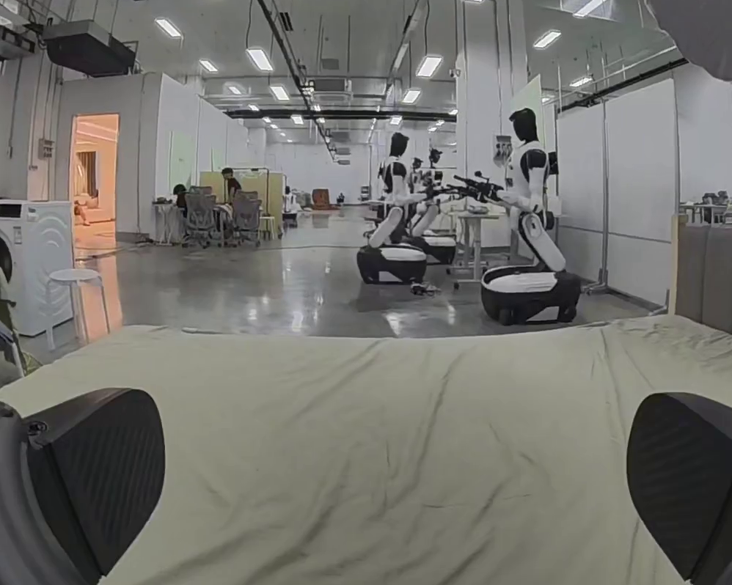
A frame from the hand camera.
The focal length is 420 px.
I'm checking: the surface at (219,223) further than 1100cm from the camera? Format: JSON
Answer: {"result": false}
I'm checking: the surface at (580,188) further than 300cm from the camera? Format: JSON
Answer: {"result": true}
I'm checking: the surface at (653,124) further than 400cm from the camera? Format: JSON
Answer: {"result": false}
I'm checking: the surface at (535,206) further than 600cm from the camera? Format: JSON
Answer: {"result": false}
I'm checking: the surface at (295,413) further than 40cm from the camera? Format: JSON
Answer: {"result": true}
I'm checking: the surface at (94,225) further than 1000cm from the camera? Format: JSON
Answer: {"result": false}
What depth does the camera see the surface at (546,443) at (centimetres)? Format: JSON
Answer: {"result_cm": 69}
